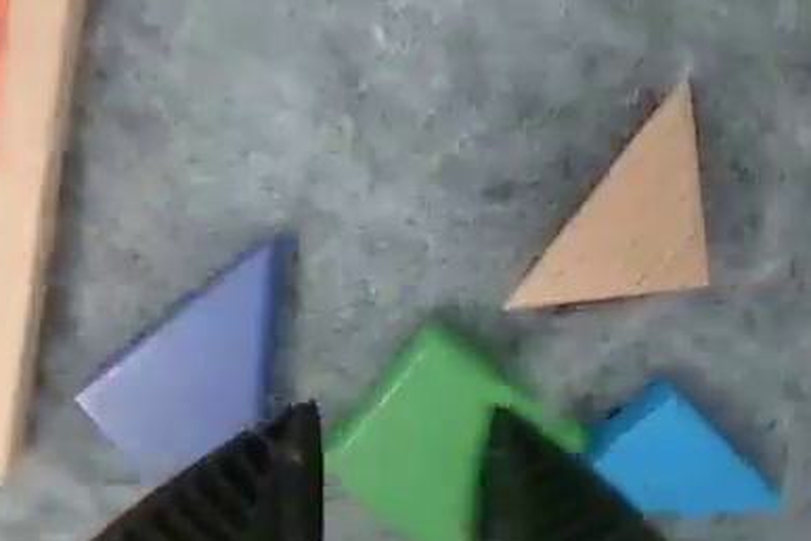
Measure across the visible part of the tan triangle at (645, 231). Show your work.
Actual size ≈ 2.4 cm
Endpoints: (594, 191), (709, 282)
Apparent size = √((709 - 594)² + (282 - 191)²) = 147 px
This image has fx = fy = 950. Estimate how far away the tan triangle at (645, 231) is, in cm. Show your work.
Distance from the camera = focal length × actual size / apparent size = 950 × 2.4 / 147 = 15.5 cm
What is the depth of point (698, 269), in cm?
15.7
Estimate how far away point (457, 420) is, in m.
0.17
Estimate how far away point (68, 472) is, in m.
0.18
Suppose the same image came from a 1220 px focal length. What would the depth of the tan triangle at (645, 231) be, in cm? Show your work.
Distance from the camera = focal length × actual size / apparent size = 1220 × 2.4 / 147 = 19.9 cm
